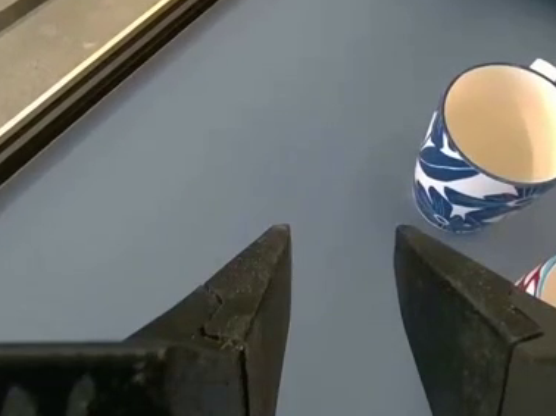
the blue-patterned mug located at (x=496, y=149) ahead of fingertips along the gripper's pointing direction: 20.1cm.
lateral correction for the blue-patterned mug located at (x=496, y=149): Right.
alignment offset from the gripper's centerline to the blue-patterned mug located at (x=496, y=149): Right: 11.8cm, then down: 4.4cm.
